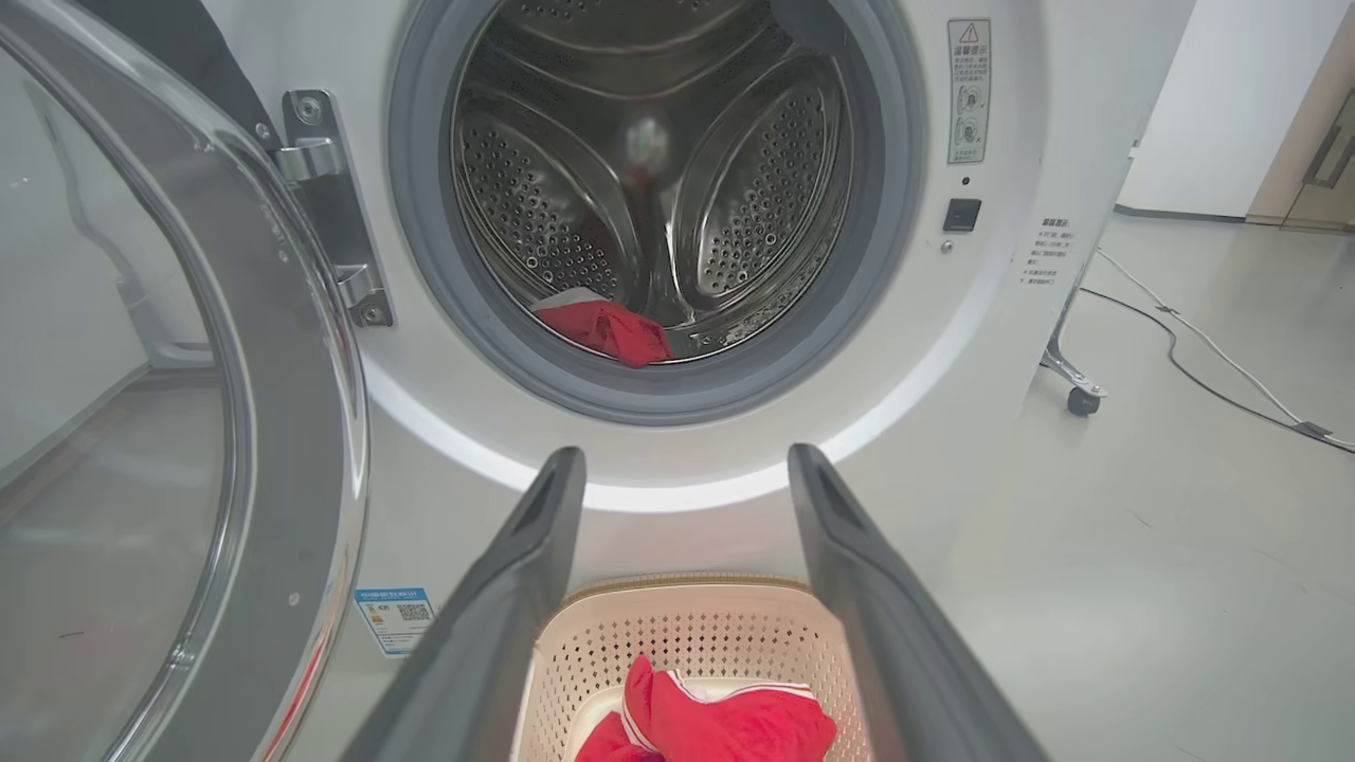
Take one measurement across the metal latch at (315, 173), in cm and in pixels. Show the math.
True size ≈ 12.9 cm
Edges: (292, 91), (357, 323)
Apparent size = sqrt((357 - 292)^2 + (323 - 91)^2) = 241 px
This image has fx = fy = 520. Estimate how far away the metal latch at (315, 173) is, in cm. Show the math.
Depth = focal length * true size / apparent size = 520 * 12.9 / 241 = 27.8 cm
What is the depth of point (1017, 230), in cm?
31.7
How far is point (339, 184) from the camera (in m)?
0.278
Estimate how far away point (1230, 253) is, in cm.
191.2
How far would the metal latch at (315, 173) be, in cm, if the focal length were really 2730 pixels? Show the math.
Depth = focal length * true size / apparent size = 2730 * 12.9 / 241 = 146.1 cm
